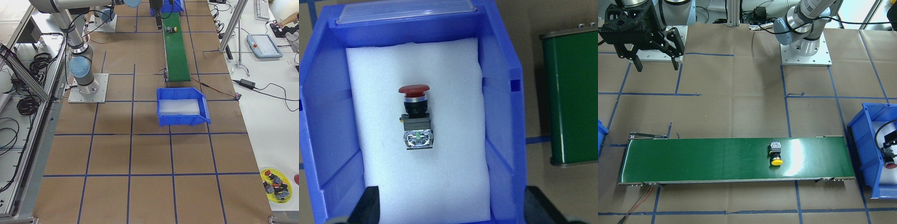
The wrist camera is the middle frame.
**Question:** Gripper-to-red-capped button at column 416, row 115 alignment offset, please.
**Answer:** 35mm left, 31mm up

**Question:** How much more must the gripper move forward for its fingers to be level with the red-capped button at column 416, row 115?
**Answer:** Around 126mm

